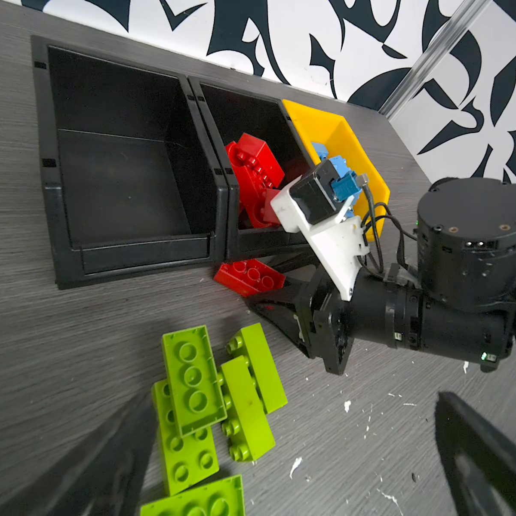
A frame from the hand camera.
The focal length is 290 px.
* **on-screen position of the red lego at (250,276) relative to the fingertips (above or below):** above
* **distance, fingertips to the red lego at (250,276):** 20.1 cm
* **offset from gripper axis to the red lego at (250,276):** left: 3.8 cm, down: 6.7 cm
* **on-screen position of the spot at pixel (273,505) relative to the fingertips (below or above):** below
